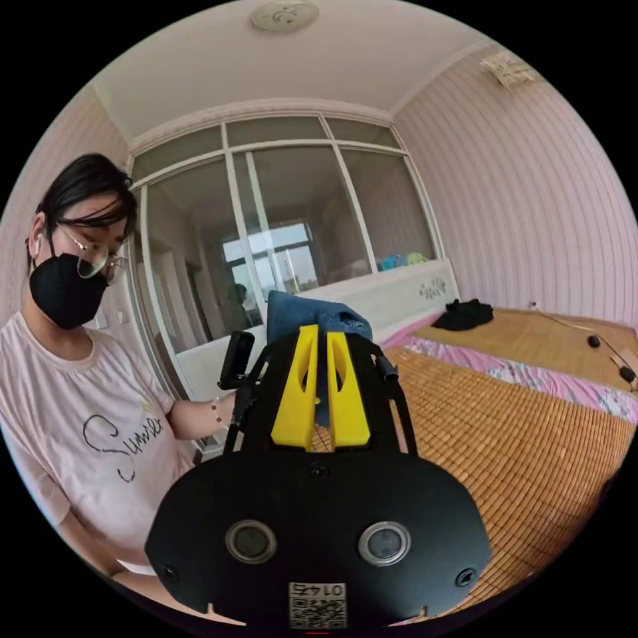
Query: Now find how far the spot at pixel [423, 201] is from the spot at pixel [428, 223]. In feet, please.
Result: 0.9ft.
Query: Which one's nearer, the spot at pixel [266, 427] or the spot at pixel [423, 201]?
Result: The spot at pixel [266, 427].
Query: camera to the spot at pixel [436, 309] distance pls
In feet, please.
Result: 5.6ft.
